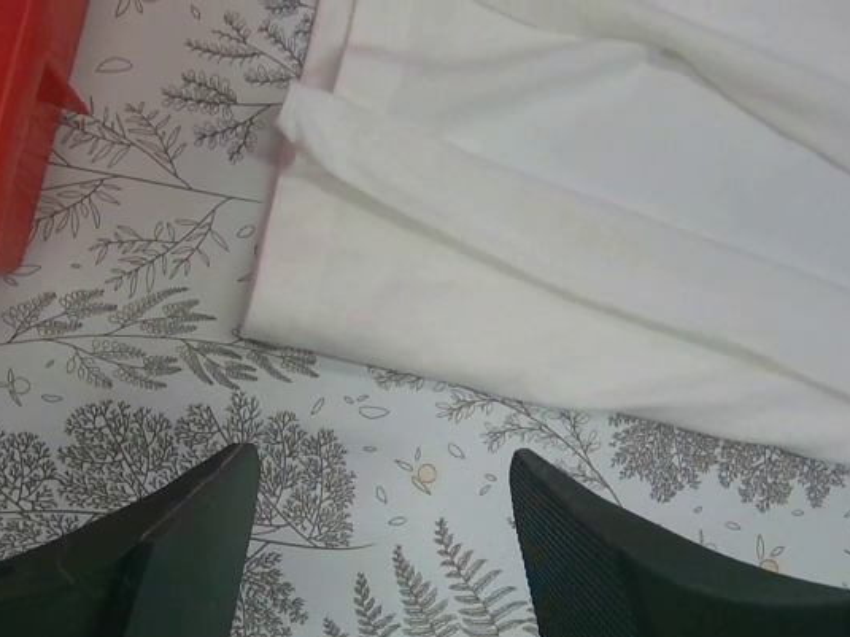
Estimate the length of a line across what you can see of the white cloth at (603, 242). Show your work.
True span ≈ 14.7 cm
Edge pixels: (566, 406), (649, 48)
Span in the image = sqrt((649 - 566)^2 + (406 - 48)^2) = 367 px
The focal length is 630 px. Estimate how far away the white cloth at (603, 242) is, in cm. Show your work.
Depth = focal length * true span / span in the image = 630 * 14.7 / 367 = 25.2 cm
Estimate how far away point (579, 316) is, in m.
0.25
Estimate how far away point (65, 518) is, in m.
0.22
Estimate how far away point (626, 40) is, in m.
0.24
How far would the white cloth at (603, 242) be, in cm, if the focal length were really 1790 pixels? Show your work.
Depth = focal length * true span / span in the image = 1790 * 14.7 / 367 = 71.7 cm
